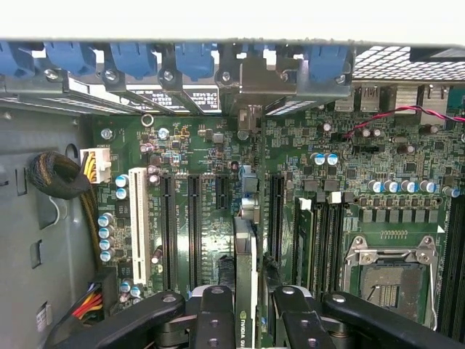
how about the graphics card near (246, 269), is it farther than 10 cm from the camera Yep.
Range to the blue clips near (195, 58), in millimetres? Estimated at 89 mm.
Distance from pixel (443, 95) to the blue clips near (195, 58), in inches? That's roughly 6.9 in.
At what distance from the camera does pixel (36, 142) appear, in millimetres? It's 159 mm away.
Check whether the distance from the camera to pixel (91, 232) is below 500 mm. Yep.
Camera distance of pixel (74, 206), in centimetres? I'd say 19.9 cm.
